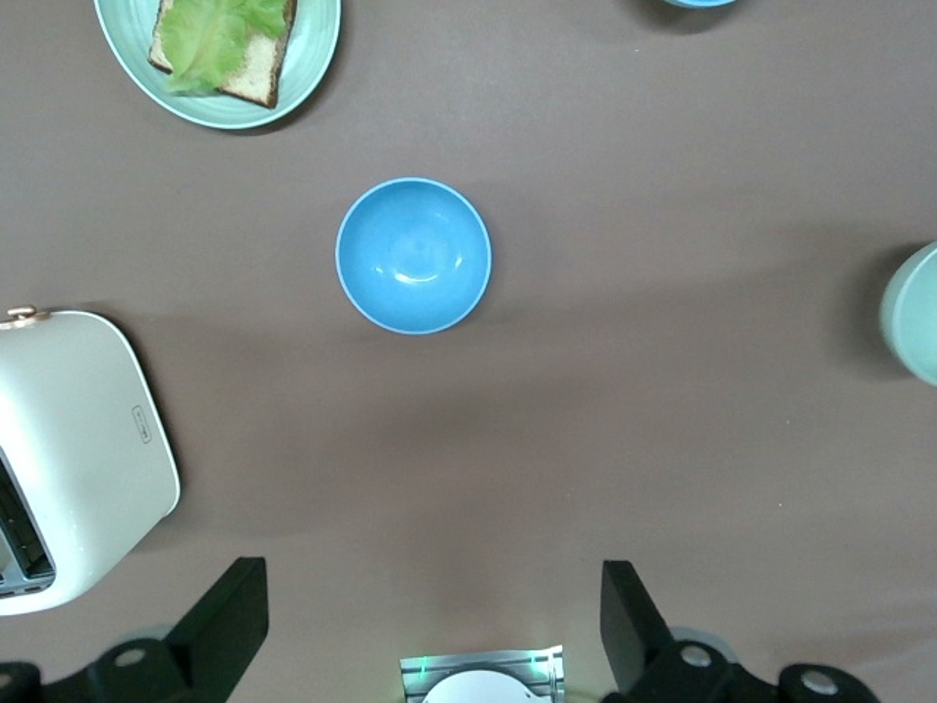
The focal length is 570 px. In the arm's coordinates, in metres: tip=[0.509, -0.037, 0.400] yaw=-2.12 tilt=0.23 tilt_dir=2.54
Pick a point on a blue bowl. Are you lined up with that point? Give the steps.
Blue bowl: at (412, 248)
Where the gripper would land: (464, 303)
Gap right in the image ~ -0.049 m
Gap up in the image ~ 0.045 m
Image right, in the arm's axes = (cos(yaw), sin(yaw)) = (cos(-2.12), sin(-2.12)) = (-0.522, -0.853)
Image up, in the arm's axes = (-sin(yaw), cos(yaw)) = (0.853, -0.522)
Move = gap right * image right + gap up * image up = -0.049 * (-0.522, -0.853) + 0.045 * (0.853, -0.522) = (0.064, 0.018) m
New position = tip + move = (0.509, -0.037) + (0.064, 0.018) = (0.573, -0.019) m
Length of the move = sqrt(0.064**2 + 0.018**2) = 0.066 m
Lined up (within 0.02 m)? 0.066 >= 0.02, so no
